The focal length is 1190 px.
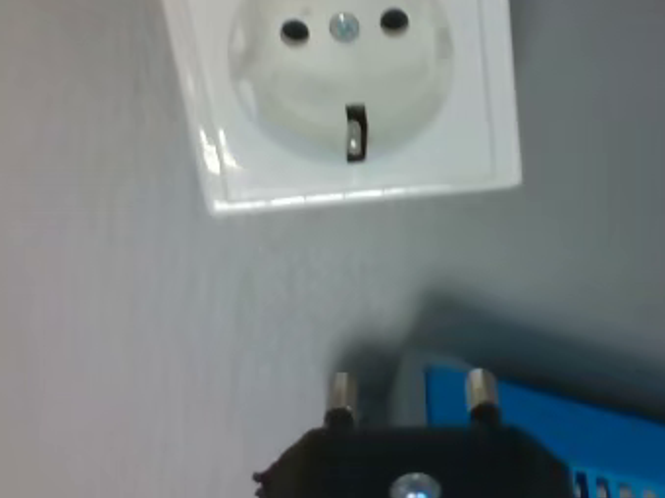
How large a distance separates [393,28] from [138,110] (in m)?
0.07

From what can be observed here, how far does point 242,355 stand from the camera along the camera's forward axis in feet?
0.99

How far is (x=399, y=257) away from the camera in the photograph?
0.939 ft

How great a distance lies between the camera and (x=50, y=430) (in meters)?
0.31

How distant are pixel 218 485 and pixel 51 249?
0.08 meters

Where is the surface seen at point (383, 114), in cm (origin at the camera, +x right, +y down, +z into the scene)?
(1.0, -2.6, 22.9)

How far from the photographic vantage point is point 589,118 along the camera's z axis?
26.7 cm

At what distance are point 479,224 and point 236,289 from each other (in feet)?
0.20

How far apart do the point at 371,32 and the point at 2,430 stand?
15.5cm

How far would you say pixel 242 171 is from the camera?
0.22 meters

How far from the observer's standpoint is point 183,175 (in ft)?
0.92

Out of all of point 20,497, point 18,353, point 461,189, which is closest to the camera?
point 461,189

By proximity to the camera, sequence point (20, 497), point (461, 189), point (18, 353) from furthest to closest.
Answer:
point (20, 497) > point (18, 353) > point (461, 189)

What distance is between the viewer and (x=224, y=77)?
215 mm

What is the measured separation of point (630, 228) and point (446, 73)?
86 millimetres

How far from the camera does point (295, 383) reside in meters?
0.30

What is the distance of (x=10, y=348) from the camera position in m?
0.30

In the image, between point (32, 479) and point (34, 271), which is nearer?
point (34, 271)

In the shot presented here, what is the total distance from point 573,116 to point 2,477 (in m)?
0.18

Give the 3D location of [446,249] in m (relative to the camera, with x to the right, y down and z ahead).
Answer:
(0.027, 0.000, 0.284)

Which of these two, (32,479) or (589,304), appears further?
(32,479)

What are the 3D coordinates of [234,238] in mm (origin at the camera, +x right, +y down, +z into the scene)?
(-23, -3, 286)

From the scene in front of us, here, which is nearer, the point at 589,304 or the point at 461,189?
the point at 461,189
